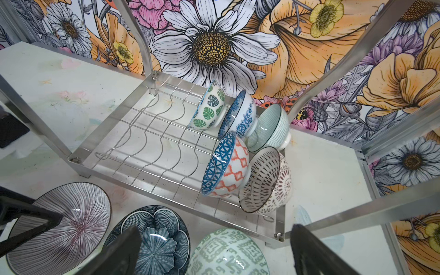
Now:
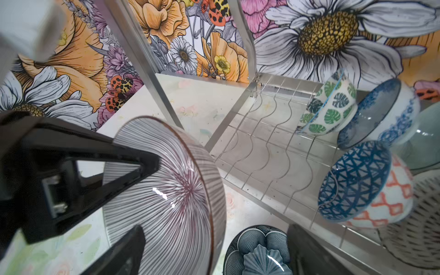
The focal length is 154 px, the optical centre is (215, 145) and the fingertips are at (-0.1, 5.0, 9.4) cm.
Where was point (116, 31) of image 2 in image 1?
out of view
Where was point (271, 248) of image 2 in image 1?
[159, 227]
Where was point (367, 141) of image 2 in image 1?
[229, 132]
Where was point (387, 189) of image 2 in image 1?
[232, 162]
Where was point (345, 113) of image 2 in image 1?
[217, 111]
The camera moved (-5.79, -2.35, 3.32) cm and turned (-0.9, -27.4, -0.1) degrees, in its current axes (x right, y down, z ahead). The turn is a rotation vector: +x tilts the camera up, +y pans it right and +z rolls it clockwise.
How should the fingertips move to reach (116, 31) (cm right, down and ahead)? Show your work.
In image 1: out of view, so can't triangulate
Depth ≈ 14.1 cm
Right of the camera ≈ -9.1 cm
Down from the camera ≈ -9.8 cm
Offset = (right, down, depth) - fingertips = (-9.1, -9.8, 14.1) - (-0.1, 5.0, 9.4) = (-9.0, -14.8, 4.7) cm
Between the fingers? no
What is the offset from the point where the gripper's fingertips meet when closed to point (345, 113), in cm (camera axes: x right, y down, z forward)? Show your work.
In image 1: (217, 111)
Lens distortion: small
With the camera's turn undone = (217, 111) rotated by (0.9, 27.4, 0.1) degrees = (298, 104)
Parallax in x = 298 - 345 = -47 px
Pixels from centre = 298 - 215 = 83 px
Depth = (focal length · move right - pixels from centre · move ahead) / parallax = (154 · (-5.79) - 83 · 3.32) / (-47) = (-891.66 - 275.56) / (-47) = -1167.22 / (-47) = 24.8 cm
Right of the camera ≈ 21.0 cm
Down from the camera ≈ -4.9 cm
Offset = (right, down, depth) - fingertips = (21.0, -4.9, 24.8) - (-0.1, 5.0, 9.4) = (21.1, -9.9, 15.4) cm
Between the fingers? no
